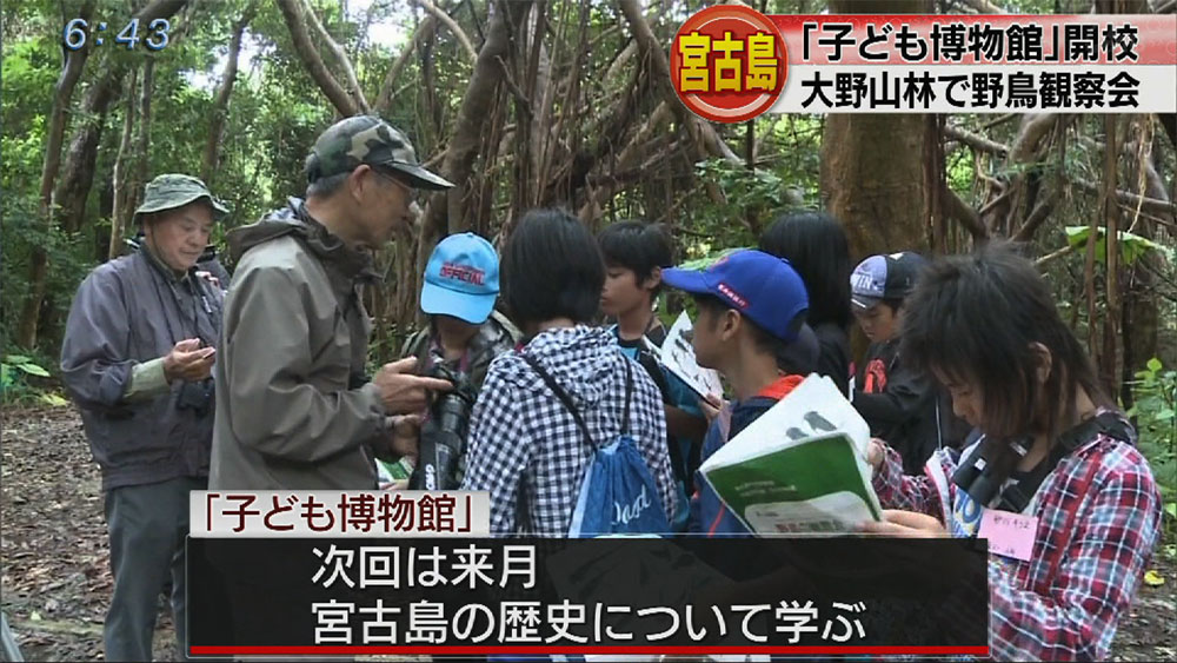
**Question:** Let's figure out how wide the green booklet @ (799, 465) is.
**Answer:** 0.20 m

**Question:** From the image, estimate how long the blue baseball cap @ (750, 289) really is.
**Answer:** 0.25 m

**Question:** Compare the depth of the green booklet @ (799, 465) and the boy wearing blue cap @ (743, 351); which is closer to the camera?
**Answer:** the green booklet

**Question:** Let me know the length of the camouflage cap @ (367, 151).
**Answer:** 0.25 m

